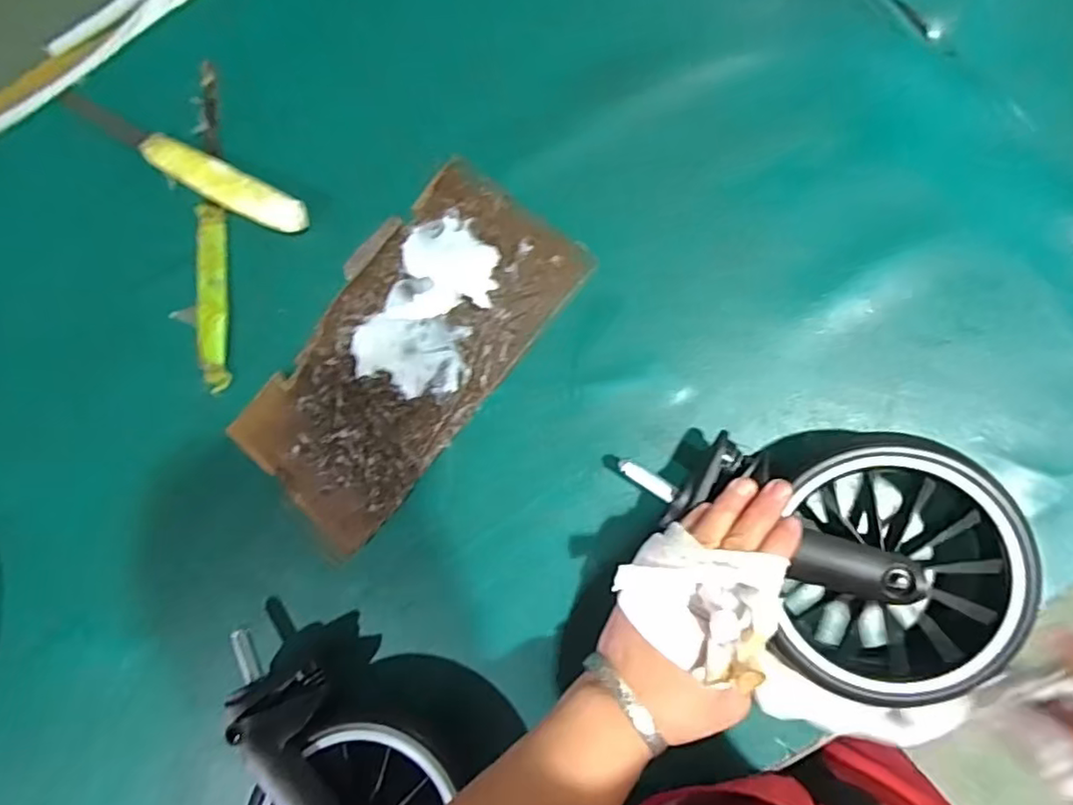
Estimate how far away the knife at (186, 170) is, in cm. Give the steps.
Edge pixels: (63, 102), (308, 228)
Physical span across the view ≈ 24.5 cm
Span in the image = sqrt((308 - 63)^2 + (228 - 102)^2) = 276 px
Focal length ≈ 600 px
Distance = focal length * physical span / span in the image = 600 * 24.5 / 276 = 53.3 cm
